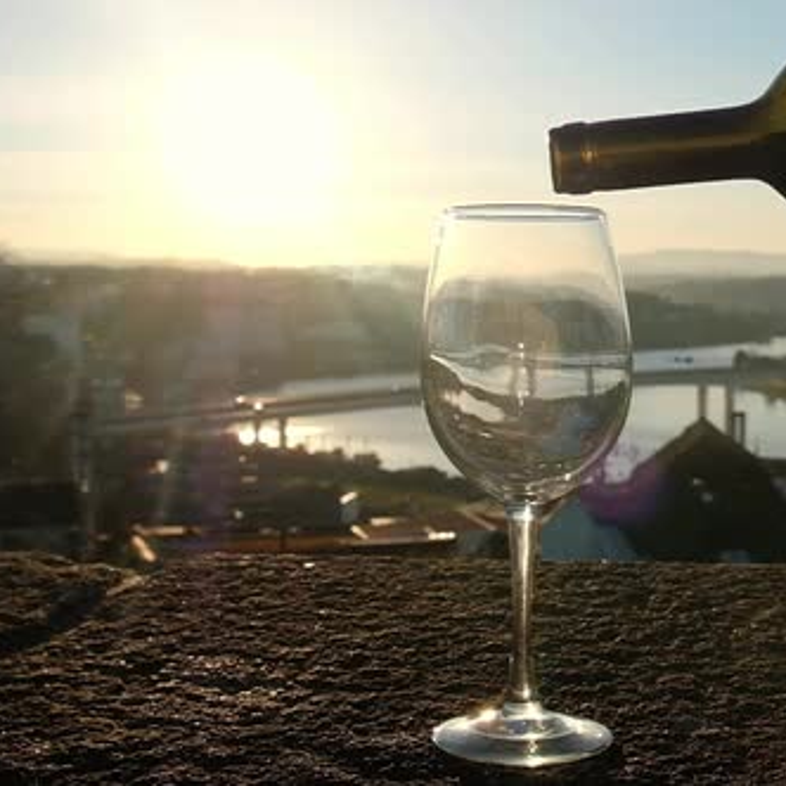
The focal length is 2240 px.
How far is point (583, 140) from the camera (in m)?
0.888
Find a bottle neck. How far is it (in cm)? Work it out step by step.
Position in the image: (656, 150)
Edges: (550, 162), (763, 136)
Span in pixels = √((763 − 550)² + (162 − 136)²) = 215 px
Physical span ≈ 8.5 cm
Depth = focal length × physical span / span in pixels = 2240 × 8.5 / 215 = 88.6 cm
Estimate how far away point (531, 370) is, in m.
0.847
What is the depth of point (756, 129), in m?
0.918
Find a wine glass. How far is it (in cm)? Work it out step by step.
Position in the image: (526, 413)
Edges: (522, 763), (526, 204)
Span in pixels = √((526 − 522)² + (763 − 204)²) = 559 px
Physical span ≈ 21.1 cm
Depth = focal length × physical span / span in pixels = 2240 × 21.1 / 559 = 84.6 cm
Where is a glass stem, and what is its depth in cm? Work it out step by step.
Position in the image: (522, 609)
Edges: (522, 505), (522, 713)
Span in pixels = 713 − 505 = 208 px
Physical span ≈ 7.9 cm
Depth = focal length × physical span / span in pixels = 2240 × 7.9 / 208 = 85.1 cm
